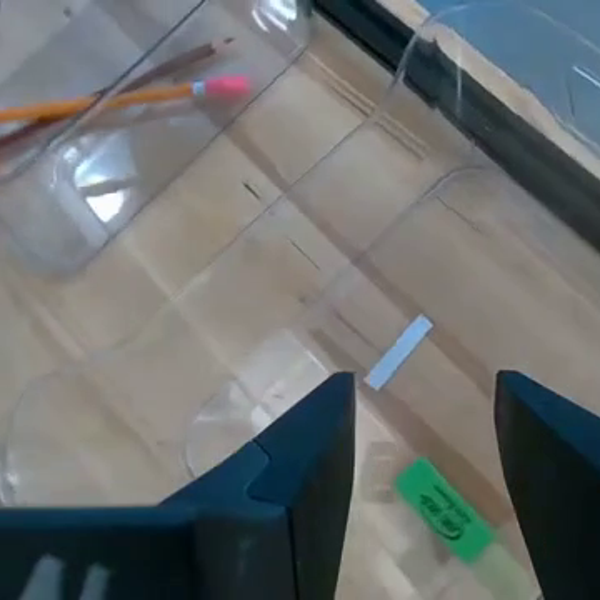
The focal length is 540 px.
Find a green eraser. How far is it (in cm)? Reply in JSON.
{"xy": [454, 519], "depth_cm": 25.2}
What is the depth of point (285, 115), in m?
0.32
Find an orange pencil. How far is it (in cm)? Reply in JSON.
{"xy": [224, 85], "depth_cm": 32.9}
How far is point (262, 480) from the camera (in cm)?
6.3
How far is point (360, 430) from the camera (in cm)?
27.2
